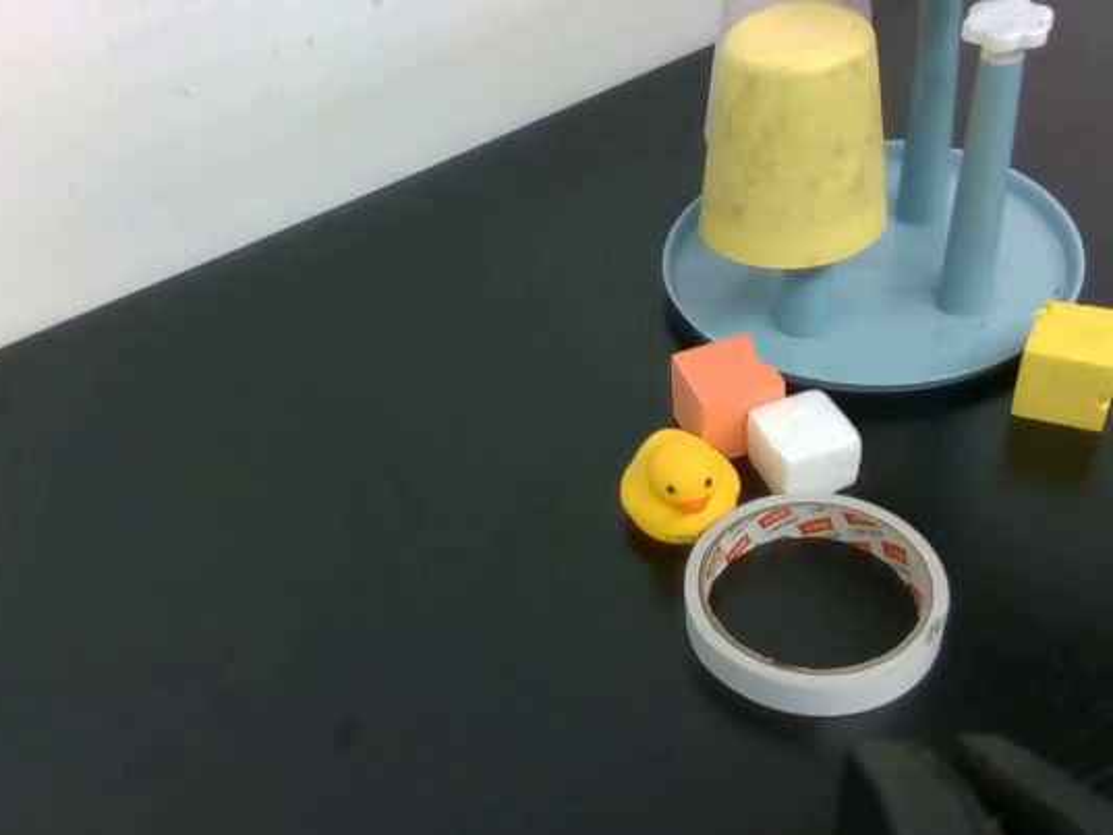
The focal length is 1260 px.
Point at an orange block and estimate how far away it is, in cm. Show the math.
Position in the image: (724, 382)
Endpoints: (690, 431), (751, 342)
Size in the image = √((751 - 690)² + (431 - 342)²) = 108 px
Actual size ≈ 4.7 cm
Depth = focal length × actual size / size in the image = 1260 × 4.7 / 108 = 54.8 cm
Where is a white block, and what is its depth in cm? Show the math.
Position in the image: (803, 436)
Endpoints: (749, 441), (859, 441)
Size in the image = 859 - 749 = 110 px
Actual size ≈ 4.3 cm
Depth = focal length × actual size / size in the image = 1260 × 4.3 / 110 = 49.3 cm
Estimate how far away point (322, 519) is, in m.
0.544
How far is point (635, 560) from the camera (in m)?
0.506
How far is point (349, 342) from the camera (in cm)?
62.6
